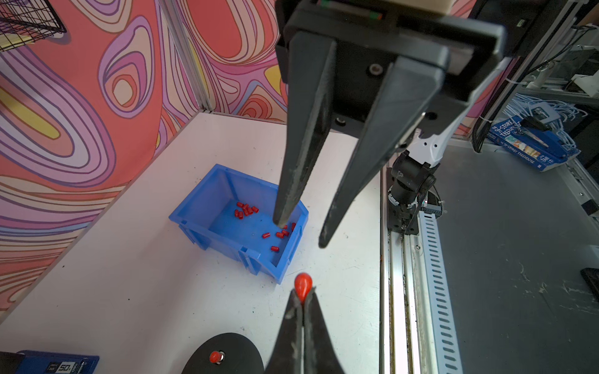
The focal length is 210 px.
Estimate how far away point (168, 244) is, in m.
0.498
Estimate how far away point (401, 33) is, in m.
0.086
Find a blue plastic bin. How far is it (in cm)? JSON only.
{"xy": [206, 220], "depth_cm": 50.3}
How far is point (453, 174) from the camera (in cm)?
62.1
